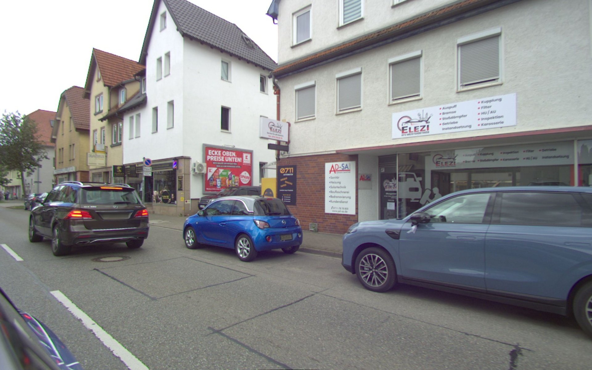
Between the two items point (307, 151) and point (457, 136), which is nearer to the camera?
point (457, 136)

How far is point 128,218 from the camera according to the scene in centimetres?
679

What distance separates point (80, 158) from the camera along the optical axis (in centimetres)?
3009

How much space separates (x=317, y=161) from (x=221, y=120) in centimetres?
1018

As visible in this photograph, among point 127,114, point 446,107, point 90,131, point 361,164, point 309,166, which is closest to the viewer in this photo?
point 446,107

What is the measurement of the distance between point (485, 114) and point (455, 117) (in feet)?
2.22

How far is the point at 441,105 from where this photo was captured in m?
8.27

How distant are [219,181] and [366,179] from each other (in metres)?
10.8

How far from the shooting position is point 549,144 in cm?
680

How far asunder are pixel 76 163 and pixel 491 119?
34926 mm

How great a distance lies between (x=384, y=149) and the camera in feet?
29.9

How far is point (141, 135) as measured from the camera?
2035 cm

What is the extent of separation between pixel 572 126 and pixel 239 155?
16.3 metres

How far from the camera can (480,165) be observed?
302 inches

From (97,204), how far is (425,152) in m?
8.94

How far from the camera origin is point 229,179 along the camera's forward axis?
1909cm

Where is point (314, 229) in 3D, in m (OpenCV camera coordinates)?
(0.81, 1.53, 10.60)

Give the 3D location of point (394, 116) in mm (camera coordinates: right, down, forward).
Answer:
(3046, -1934, 9078)

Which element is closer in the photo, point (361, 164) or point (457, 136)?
point (457, 136)

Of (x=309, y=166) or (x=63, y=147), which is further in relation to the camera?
(x=63, y=147)

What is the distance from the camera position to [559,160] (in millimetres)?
6691

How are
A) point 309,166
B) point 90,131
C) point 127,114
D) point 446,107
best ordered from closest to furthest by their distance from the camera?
1. point 446,107
2. point 309,166
3. point 127,114
4. point 90,131

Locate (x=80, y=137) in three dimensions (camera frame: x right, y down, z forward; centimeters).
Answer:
(-2068, -443, 3010)
